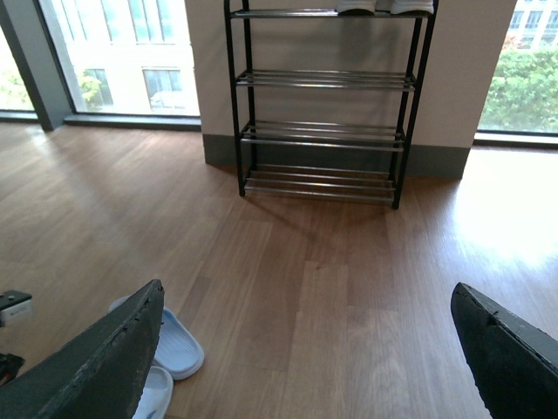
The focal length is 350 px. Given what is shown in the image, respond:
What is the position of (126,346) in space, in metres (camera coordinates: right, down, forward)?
(-0.034, 0.030, 0.078)

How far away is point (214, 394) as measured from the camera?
0.594 metres

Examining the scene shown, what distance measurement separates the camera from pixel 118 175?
4.152ft

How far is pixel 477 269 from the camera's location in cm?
83.8

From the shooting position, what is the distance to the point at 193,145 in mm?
1486

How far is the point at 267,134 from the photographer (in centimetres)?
125.5

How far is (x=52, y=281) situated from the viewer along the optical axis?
820mm

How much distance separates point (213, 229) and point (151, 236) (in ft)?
0.556

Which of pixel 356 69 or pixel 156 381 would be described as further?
pixel 356 69

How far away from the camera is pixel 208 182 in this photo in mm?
1218

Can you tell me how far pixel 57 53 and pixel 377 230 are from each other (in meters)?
1.629

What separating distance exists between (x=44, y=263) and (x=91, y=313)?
24.8cm

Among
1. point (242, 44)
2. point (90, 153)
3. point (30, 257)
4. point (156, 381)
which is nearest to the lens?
point (156, 381)

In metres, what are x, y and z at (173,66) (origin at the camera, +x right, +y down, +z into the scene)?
(-0.489, -0.677, 1.594)

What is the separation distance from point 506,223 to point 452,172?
28.2 centimetres

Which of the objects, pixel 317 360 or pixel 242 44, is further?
pixel 242 44

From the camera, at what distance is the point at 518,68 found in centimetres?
133.2
